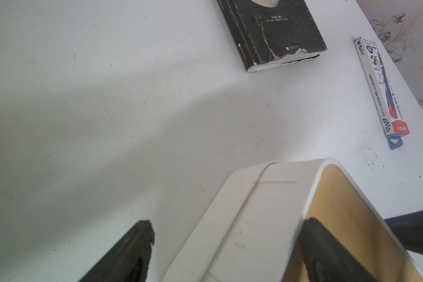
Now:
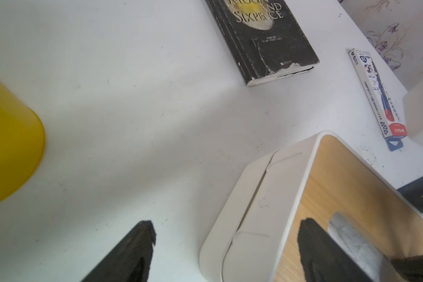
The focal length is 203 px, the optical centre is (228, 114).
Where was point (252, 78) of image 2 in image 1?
[254, 63]
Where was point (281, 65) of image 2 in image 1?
[287, 50]
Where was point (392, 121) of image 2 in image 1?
[395, 118]
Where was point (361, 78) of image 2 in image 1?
[366, 70]
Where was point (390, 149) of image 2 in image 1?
[391, 147]
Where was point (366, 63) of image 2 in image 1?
[372, 54]
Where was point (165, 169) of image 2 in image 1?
[148, 170]
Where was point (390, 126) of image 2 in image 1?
[392, 124]
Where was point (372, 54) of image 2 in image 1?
[378, 45]
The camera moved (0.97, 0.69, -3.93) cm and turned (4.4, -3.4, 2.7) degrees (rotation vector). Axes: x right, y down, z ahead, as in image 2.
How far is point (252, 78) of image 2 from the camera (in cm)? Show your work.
In image 1: (254, 63)
Lens distortion: small
Corrected for the turn = (254, 63) rotated by (-4.4, 3.4, -2.7) degrees = (264, 77)
Parallax in x = 264 - 252 = 12 px
Pixels from centre = 264 - 228 = 36 px
Depth = (focal length × move right - pixels from centre × move ahead) / parallax = (203 × 0.97 - 36 × (-3.93)) / 12 = (196.91 - (-141.48)) / 12 = 338.39 / 12 = 28.2 cm
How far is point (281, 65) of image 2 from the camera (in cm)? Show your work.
In image 1: (287, 50)
Lens distortion: small, but non-square pixels can throw off triangulation
Depth ≈ 31.0 cm
